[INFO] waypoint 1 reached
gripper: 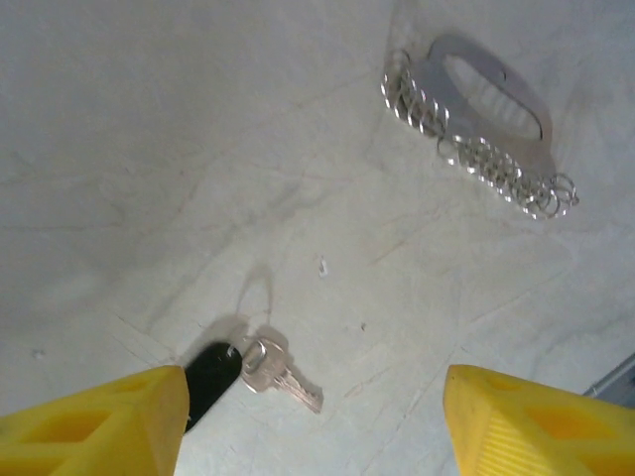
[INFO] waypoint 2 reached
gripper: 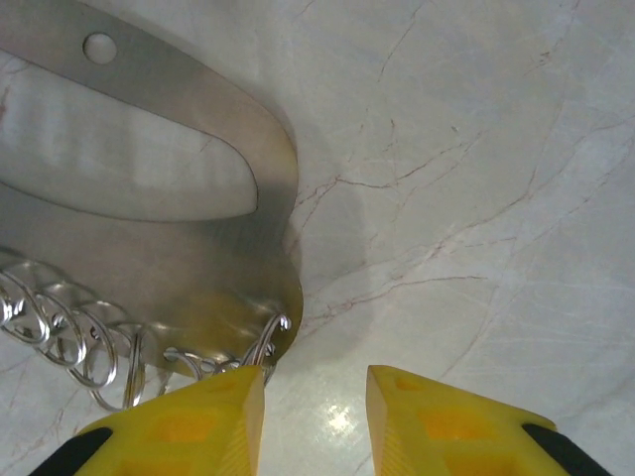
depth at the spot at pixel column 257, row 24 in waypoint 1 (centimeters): 21.3
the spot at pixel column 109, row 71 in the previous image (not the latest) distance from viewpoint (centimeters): 18.2
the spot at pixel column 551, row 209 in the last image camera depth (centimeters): 12.7
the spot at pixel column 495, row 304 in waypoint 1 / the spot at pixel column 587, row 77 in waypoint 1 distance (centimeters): 22.1
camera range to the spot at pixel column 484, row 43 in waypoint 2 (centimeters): 11.9
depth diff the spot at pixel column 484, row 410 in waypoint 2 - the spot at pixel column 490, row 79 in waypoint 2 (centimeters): -5.2
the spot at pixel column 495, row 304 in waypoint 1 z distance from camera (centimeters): 26.6
